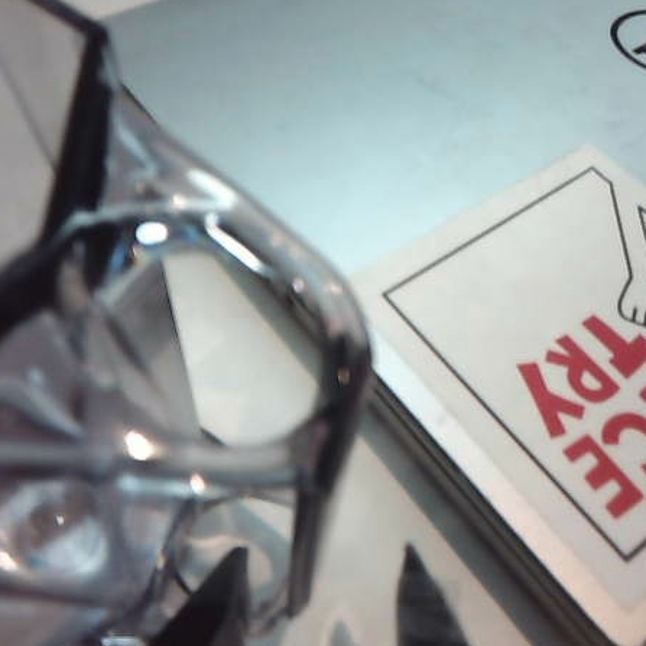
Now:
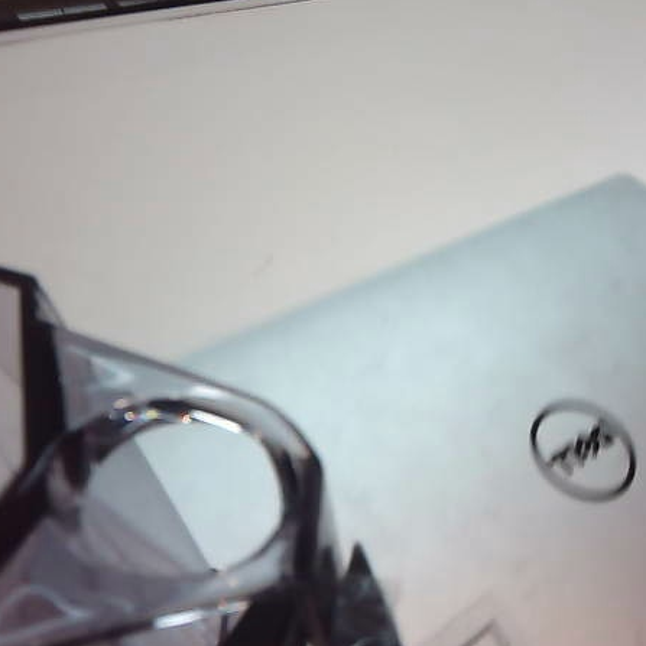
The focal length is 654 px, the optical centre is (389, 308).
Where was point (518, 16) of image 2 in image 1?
out of view
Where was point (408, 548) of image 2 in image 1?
[494, 115]
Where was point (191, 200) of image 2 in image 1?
out of view
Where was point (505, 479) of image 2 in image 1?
[588, 64]
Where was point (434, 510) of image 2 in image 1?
[517, 88]
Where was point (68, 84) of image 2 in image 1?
out of view
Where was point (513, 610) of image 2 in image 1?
[614, 156]
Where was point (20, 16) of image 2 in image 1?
out of view
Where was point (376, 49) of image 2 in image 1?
out of view
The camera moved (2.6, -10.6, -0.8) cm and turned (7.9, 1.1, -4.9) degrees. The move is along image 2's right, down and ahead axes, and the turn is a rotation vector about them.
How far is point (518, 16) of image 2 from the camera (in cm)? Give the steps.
Same point in image 1: out of view, so can't triangulate
Depth ≈ 59.5 cm
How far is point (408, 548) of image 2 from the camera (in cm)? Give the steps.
Same point in image 1: (494, 115)
Lens distortion: small
With the camera's turn undone = (494, 115) rotated by (-7.9, -1.1, 4.9) degrees = (490, 219)
Disparity in y = 219 − 548 = -329 px
Pixels from centre = 219 − 308 = -89 px
Depth = (focal length × move down − pixels from centre × move ahead) ÷ disparity = (654 × (-10.6) − (-89) × (-0.8)) ÷ (-329) = (-6932.4 − 71.2) ÷ (-329) = -7003.6 ÷ (-329) = 21.3 cm
